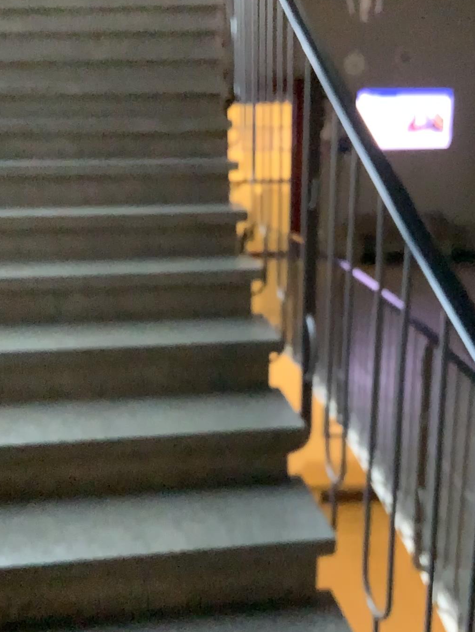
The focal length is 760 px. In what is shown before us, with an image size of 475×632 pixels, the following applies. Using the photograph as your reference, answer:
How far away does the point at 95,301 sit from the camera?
95.5 inches

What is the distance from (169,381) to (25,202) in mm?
1072

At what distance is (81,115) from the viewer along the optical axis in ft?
11.1

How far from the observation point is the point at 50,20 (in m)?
4.12

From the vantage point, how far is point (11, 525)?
1766mm

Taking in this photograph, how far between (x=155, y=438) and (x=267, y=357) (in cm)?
47

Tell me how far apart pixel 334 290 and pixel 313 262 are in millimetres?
124

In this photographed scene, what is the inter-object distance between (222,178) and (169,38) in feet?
4.16

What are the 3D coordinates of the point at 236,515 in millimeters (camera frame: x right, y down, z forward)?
(-3, 482, 1829)

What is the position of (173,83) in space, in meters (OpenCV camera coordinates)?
(-0.30, -1.09, 3.63)

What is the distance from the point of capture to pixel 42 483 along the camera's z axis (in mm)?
1902

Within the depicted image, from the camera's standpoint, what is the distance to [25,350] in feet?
7.19

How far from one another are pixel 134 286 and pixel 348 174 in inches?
39.2

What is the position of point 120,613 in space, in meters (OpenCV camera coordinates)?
(-0.27, 0.68, 1.70)

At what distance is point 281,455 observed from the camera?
78.7 inches

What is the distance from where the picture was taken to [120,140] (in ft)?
10.7

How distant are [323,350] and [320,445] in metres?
0.23

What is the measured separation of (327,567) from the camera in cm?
176
